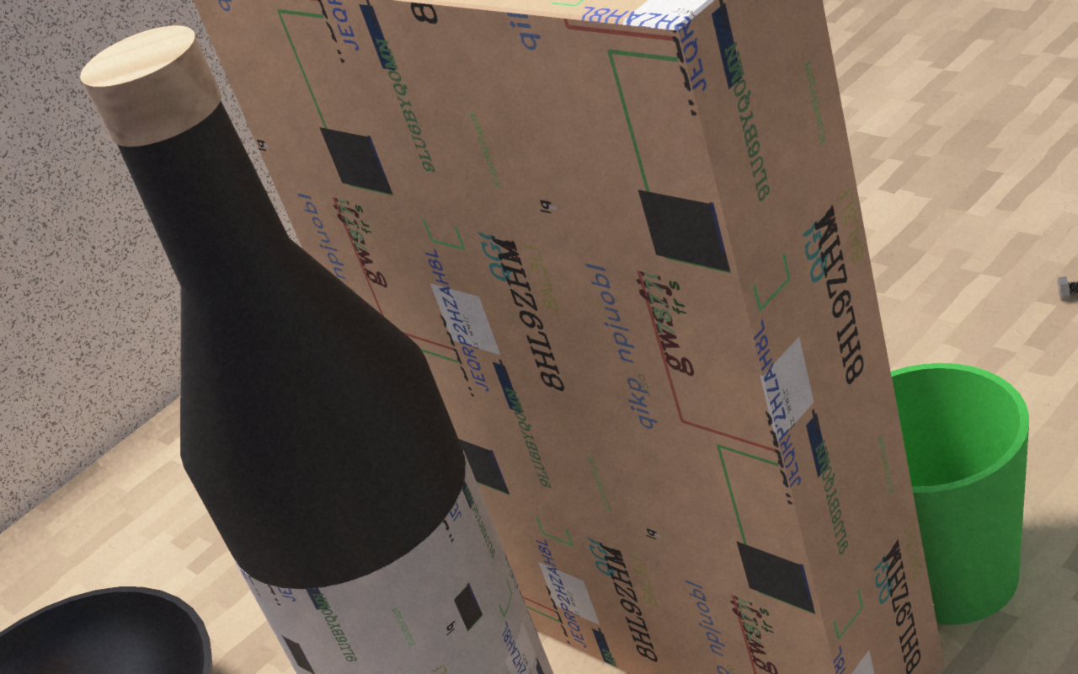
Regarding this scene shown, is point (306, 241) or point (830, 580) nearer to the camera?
point (830, 580)

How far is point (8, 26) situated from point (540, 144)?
15.27 inches

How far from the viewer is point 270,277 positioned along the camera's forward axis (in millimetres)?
403

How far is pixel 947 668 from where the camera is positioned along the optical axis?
1.762 ft

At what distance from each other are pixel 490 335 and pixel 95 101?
159 mm

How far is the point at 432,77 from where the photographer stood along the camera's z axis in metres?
0.424

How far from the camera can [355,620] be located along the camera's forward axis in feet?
1.445

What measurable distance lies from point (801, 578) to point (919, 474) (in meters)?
0.132

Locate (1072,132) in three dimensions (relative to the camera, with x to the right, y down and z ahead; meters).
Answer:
(0.273, -0.105, 0.781)

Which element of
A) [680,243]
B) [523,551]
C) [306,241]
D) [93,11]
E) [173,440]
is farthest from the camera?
[173,440]

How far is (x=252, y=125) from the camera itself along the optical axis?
1.662ft

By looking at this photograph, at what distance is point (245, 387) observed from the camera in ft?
1.333

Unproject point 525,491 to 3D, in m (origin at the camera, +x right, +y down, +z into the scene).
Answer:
(-0.005, 0.055, 0.540)

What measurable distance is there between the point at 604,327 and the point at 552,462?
84 millimetres

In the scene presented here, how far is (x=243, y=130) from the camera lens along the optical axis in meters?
0.803

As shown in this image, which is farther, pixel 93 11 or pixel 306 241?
pixel 93 11

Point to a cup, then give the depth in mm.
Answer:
(975, 509), 508 mm

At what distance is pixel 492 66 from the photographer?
404 millimetres
